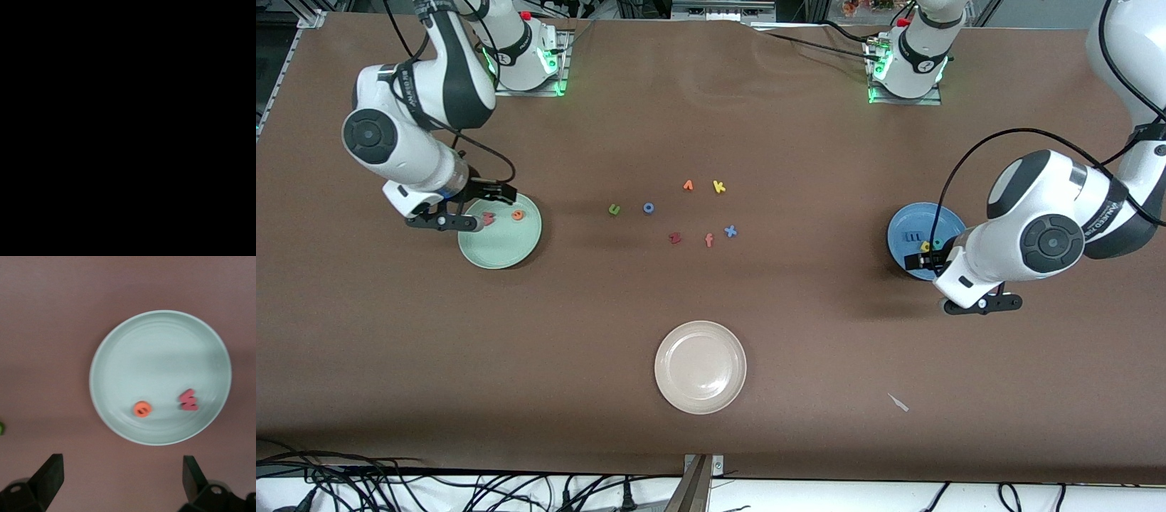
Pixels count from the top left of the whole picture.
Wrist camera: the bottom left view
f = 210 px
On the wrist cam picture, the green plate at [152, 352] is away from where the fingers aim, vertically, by 90 millimetres up.
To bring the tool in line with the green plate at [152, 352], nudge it right.
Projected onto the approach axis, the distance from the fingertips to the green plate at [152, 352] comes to 144 millimetres.
